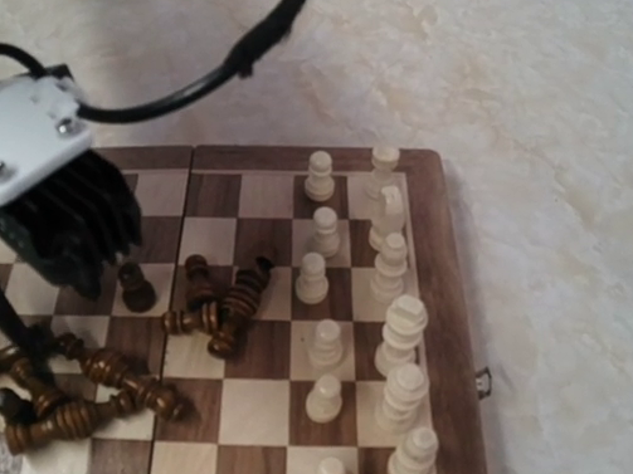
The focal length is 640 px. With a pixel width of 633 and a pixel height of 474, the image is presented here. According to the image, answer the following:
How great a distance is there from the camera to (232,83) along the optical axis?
44.0 centimetres

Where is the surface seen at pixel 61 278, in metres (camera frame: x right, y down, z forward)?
(-0.070, 0.012, 0.169)

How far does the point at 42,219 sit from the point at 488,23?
424mm

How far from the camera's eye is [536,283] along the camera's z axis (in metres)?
0.348

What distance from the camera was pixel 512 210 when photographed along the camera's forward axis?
0.378 m

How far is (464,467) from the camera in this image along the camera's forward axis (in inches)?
10.38

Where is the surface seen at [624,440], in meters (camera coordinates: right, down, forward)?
(0.153, 0.101, 0.295)

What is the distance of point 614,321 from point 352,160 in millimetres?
172

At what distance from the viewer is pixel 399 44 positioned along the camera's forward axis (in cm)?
47.0

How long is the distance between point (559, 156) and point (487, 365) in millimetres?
163

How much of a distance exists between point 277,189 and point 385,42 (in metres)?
0.186

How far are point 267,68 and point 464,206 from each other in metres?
0.176

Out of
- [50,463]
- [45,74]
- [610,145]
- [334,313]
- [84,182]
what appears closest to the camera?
[84,182]

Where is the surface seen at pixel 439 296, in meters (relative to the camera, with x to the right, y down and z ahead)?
(0.061, 0.029, 0.314)

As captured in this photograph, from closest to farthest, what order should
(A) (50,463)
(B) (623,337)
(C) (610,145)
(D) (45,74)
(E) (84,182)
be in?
(E) (84,182), (D) (45,74), (A) (50,463), (B) (623,337), (C) (610,145)

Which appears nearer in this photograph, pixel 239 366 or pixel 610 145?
pixel 239 366

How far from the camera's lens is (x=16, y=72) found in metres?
0.450

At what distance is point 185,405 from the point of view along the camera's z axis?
27.6 cm

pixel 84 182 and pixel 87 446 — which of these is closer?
pixel 84 182

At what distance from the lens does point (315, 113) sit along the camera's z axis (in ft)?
1.389

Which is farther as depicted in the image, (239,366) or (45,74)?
(239,366)

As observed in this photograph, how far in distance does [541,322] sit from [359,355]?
10.9 cm

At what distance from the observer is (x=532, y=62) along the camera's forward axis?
46.3 centimetres
